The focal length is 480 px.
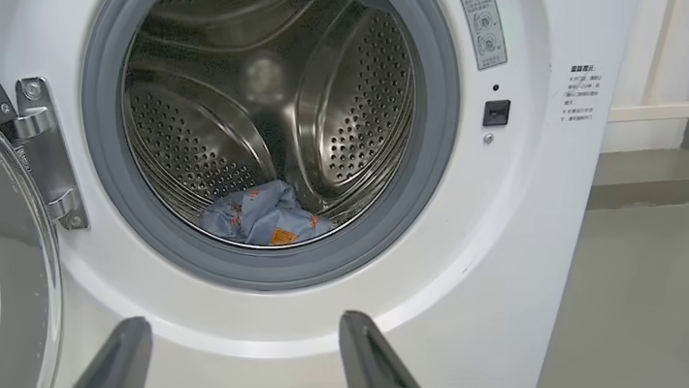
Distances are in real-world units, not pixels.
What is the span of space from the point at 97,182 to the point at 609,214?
50.03 inches

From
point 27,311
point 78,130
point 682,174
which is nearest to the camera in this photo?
point 27,311

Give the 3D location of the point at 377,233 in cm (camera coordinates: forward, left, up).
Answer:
(46.0, -3.1, -3.9)

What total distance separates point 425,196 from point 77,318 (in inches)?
13.86

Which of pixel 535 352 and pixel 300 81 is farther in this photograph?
pixel 300 81

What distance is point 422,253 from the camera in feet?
1.566

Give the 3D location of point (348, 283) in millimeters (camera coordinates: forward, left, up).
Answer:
(479, -4, -91)

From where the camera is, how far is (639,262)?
42.96 inches

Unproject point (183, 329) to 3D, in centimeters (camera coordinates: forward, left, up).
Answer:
(45.9, 16.4, -14.0)

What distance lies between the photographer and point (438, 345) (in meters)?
0.506

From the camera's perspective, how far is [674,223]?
126.3cm

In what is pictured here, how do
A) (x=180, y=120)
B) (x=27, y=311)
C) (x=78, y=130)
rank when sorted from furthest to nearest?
(x=180, y=120), (x=78, y=130), (x=27, y=311)

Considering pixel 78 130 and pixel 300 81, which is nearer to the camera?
pixel 78 130

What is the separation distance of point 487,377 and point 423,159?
0.267 metres

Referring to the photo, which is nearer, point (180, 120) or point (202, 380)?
point (202, 380)

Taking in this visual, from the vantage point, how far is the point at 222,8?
64.3 cm

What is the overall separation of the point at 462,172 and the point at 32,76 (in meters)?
0.372

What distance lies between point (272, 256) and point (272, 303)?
0.048 m

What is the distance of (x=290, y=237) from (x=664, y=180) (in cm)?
118.3

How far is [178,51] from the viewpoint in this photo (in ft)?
2.157

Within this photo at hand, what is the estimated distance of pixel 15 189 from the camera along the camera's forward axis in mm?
233

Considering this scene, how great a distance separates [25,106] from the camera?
348mm

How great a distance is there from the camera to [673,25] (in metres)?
1.334
